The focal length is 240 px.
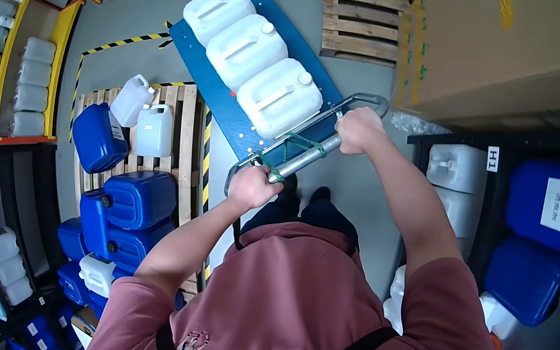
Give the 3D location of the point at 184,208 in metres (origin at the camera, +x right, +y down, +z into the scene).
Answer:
(-0.564, 0.203, 1.320)

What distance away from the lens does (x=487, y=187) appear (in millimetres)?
599

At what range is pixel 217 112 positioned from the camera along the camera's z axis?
122.5 centimetres

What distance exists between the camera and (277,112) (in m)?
0.809

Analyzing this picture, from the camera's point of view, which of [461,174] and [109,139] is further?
[109,139]

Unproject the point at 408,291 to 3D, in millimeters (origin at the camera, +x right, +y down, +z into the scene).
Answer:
(161, 147, 237)

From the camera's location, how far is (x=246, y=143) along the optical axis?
1230 mm

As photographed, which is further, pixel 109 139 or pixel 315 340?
pixel 109 139

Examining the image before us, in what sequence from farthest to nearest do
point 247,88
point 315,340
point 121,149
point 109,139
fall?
point 121,149
point 109,139
point 247,88
point 315,340

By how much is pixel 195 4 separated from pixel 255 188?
843mm

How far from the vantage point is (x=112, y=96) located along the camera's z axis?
50.26 inches

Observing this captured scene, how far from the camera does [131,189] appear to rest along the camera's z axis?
3.166 feet

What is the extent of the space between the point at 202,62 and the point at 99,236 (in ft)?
3.974

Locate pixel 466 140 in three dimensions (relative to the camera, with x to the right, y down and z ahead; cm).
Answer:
(78.2, -13.2, 74.9)

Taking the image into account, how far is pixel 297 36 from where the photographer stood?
1149 millimetres

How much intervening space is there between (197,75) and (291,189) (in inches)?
33.25

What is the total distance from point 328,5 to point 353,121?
116.6cm

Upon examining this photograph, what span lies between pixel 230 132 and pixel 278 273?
3.363 ft

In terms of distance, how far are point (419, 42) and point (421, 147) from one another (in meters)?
0.588

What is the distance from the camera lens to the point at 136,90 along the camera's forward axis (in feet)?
3.749

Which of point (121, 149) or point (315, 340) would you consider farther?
point (121, 149)

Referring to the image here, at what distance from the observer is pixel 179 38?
1193mm

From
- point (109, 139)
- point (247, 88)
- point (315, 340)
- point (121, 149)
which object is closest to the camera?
point (315, 340)
